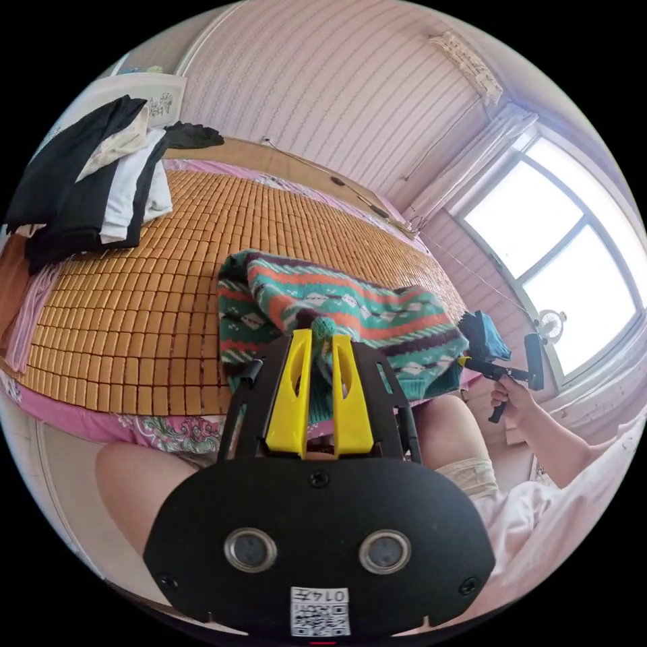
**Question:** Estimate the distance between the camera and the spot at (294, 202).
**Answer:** 39.5 inches

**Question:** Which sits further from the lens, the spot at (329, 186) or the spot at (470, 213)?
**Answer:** the spot at (470, 213)

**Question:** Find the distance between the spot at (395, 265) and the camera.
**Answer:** 47.6 inches

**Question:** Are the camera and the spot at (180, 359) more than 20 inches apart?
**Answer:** nope

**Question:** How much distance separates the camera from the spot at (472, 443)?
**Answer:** 21.3 inches

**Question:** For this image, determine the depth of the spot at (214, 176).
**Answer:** 31.3 inches

